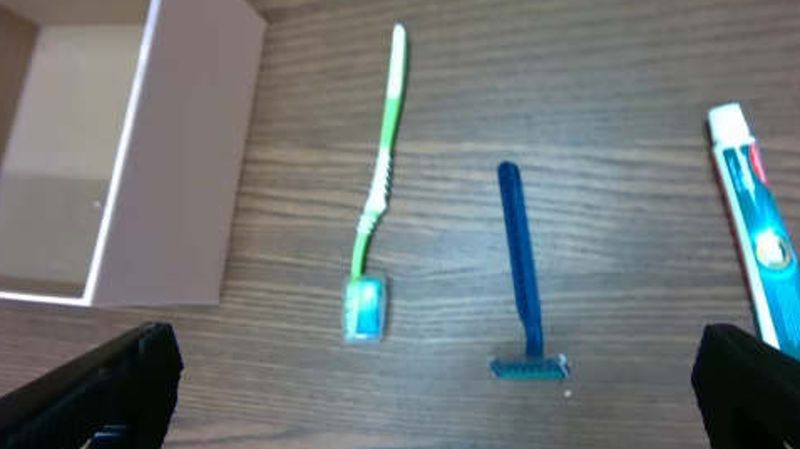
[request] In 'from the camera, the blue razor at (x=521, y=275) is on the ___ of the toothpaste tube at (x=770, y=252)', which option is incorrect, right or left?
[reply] Right.
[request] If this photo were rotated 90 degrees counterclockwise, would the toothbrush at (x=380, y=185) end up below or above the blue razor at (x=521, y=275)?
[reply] Below.
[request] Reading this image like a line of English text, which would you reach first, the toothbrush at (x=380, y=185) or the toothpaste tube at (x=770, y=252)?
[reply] The toothbrush.
